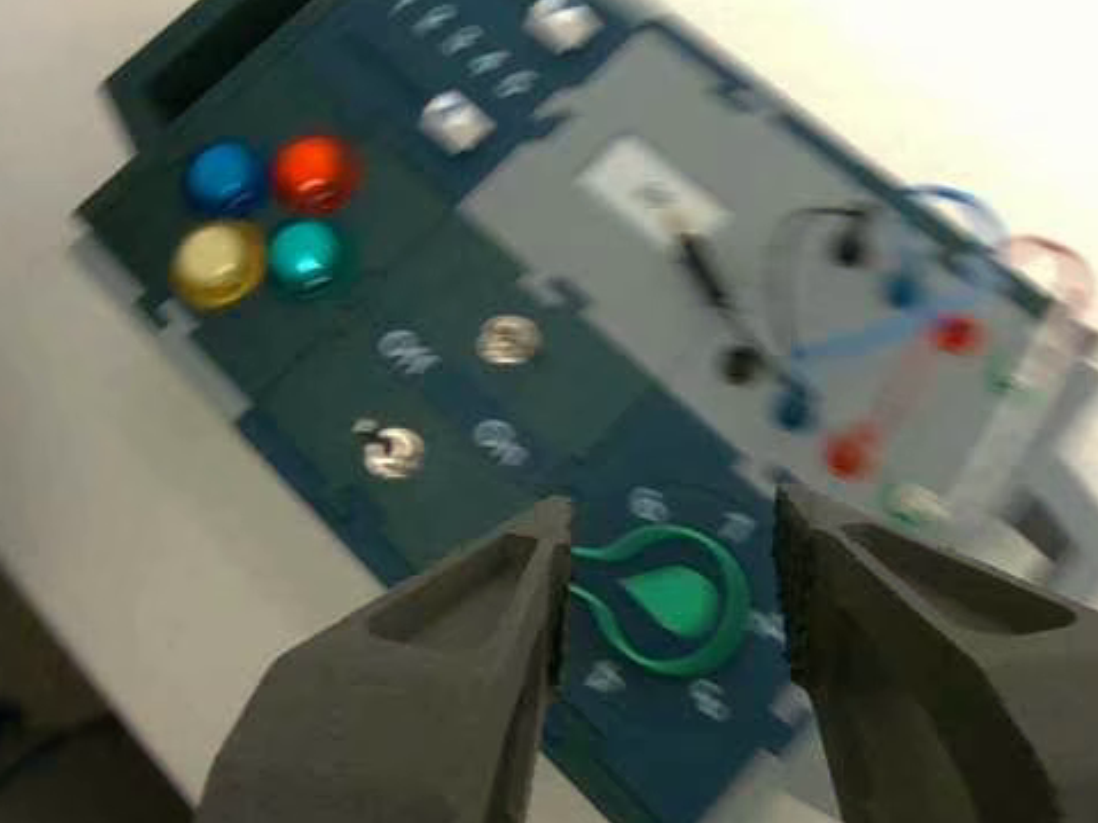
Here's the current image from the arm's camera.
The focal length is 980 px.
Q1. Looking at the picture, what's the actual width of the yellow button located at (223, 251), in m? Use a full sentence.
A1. The span of the yellow button located at (223, 251) from edge to edge is 0.031 m.

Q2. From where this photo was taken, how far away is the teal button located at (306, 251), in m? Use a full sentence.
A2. From the lens, the teal button located at (306, 251) is about 0.338 m away.

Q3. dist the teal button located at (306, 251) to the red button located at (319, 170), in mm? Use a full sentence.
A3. Between the teal button located at (306, 251) and the red button located at (319, 170), the distance is 31 mm.

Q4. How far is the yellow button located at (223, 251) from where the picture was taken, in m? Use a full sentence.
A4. In this image, the depth of the yellow button located at (223, 251) is roughly 0.341 m.

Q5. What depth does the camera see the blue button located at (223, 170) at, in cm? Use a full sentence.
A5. The blue button located at (223, 170) sits 35.1 cm from the camera.

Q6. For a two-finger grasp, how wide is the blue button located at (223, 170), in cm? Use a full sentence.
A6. Edge to edge, the blue button located at (223, 170) spans 2.8 cm.

